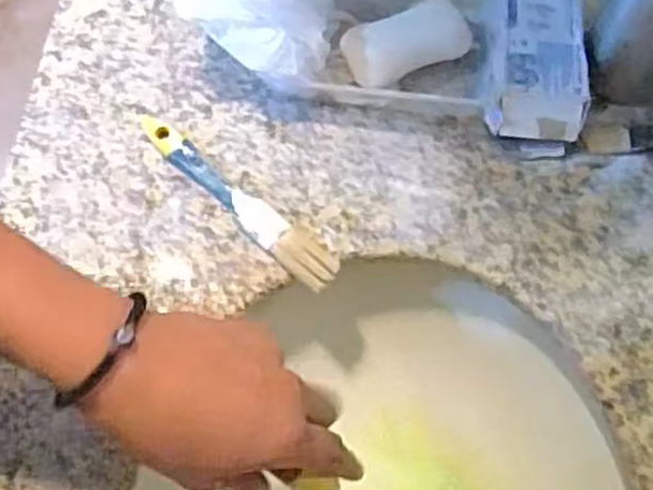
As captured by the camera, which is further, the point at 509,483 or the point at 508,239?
the point at 509,483

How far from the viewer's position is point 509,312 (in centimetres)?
56.4

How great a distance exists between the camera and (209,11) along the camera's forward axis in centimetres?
51.9

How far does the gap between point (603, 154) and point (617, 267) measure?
84mm

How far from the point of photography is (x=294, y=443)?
1.276 feet

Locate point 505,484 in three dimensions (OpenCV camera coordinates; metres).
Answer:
(0.135, 0.181, 0.598)

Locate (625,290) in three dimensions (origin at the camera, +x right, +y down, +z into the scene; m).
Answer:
(0.200, 0.030, 0.525)

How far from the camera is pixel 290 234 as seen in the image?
20.49 inches

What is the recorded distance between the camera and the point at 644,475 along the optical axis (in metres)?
0.49

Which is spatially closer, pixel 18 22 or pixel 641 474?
pixel 641 474

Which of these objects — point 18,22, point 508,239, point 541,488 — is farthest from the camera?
point 18,22

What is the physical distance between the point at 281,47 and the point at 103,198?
0.16 m

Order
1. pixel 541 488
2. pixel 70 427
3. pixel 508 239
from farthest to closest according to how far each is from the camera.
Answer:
1. pixel 541 488
2. pixel 508 239
3. pixel 70 427

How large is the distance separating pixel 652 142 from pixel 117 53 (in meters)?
0.39

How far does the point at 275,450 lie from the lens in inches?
15.03

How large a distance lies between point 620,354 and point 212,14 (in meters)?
0.35

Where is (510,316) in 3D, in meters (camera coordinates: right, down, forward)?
(0.132, 0.051, 0.564)

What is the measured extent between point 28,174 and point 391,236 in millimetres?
253

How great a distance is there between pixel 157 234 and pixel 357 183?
0.14 metres

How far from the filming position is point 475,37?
0.59m

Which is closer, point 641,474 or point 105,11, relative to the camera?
point 641,474

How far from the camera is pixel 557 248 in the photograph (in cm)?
53.5

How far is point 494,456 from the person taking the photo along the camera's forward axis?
23.80 inches
